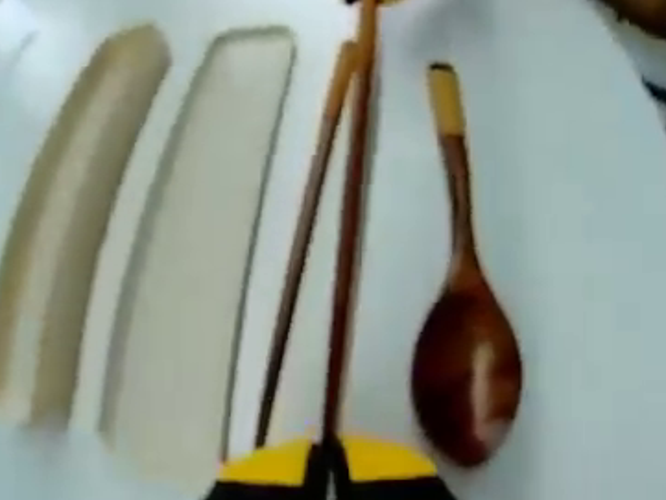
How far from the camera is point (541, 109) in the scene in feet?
0.571

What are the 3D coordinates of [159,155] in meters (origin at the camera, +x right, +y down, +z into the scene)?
(-0.086, -0.048, 0.175)

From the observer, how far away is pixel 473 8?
0.215m

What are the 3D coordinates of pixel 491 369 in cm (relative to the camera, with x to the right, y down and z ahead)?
(5.0, 3.7, 11.1)

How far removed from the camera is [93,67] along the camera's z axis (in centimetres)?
19.5

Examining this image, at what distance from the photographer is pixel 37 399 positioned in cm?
11.6

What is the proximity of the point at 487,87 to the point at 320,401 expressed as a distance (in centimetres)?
17.3

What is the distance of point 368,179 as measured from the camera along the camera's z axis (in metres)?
0.163

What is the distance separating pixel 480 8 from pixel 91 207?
267 millimetres

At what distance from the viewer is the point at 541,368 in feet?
0.411

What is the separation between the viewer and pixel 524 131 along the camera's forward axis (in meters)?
0.168

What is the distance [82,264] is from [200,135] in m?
0.086

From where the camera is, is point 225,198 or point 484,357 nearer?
point 484,357

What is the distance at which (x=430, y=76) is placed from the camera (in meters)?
0.177

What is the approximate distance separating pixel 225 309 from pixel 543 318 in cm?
12.4

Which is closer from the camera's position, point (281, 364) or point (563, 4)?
point (281, 364)

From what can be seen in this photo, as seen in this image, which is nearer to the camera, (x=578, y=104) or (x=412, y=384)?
(x=412, y=384)

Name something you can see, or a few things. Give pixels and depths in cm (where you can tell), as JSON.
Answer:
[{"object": "open cutlery case", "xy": [190, 237], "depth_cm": 15.8}, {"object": "chopsticks", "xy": [347, 200]}, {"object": "spoon", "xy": [463, 329], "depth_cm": 12.0}]
